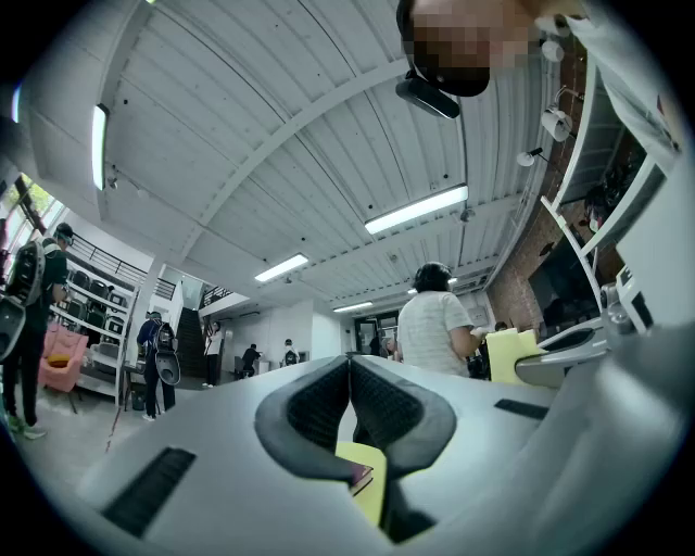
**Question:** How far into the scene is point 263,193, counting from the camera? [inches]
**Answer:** 66.5 inches

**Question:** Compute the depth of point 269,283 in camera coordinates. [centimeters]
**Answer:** 371.9 centimeters

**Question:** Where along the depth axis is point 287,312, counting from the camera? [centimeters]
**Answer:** 453.7 centimeters

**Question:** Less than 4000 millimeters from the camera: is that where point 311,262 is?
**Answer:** yes

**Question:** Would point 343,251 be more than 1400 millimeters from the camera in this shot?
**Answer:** yes

